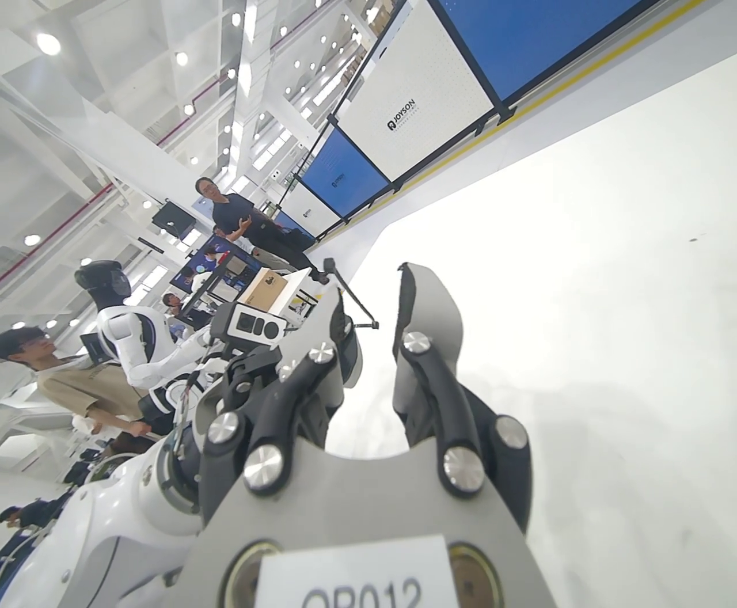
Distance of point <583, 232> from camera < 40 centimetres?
Yes.
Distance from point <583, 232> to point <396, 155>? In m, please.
Approx. 2.845 metres.
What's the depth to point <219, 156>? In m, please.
Approx. 5.293 metres.
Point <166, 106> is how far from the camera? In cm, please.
Approx. 405.4 centimetres.
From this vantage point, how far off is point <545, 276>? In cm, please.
Approx. 25.3 centimetres.
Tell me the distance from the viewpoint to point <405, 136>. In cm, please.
Approx. 252.1 centimetres.
